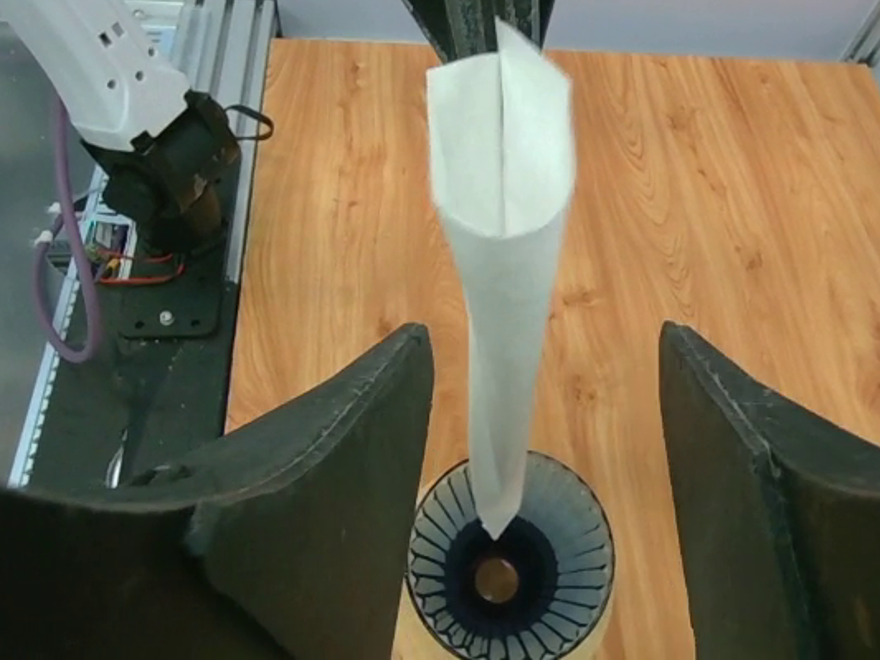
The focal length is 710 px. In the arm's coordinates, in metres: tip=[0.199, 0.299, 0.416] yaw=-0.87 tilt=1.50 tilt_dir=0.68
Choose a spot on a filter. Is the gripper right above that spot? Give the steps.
Filter: pixel (509, 593)
Going straight down, the gripper lands at: (436, 578)
Offset right in the image ≈ 0.041 m
Offset up in the image ≈ 0.001 m
Image right, in the arm's axes = (cos(yaw), sin(yaw)) = (cos(-0.87), sin(-0.87)) = (0.645, -0.764)
Image up, in the arm's axes = (-sin(yaw), cos(yaw)) = (0.764, 0.645)
Move = offset right × image right + offset up × image up = 0.041 × (0.645, -0.764) + 0.001 × (0.764, 0.645) = (0.027, -0.031) m
Goal = tip + move = (0.199, 0.299) + (0.027, -0.031) = (0.226, 0.268) m
Distance to move = √(0.027² + (-0.031)²) = 0.041 m
Lined up (within 0.02 m)? 0.041 ≥ 0.02, so no
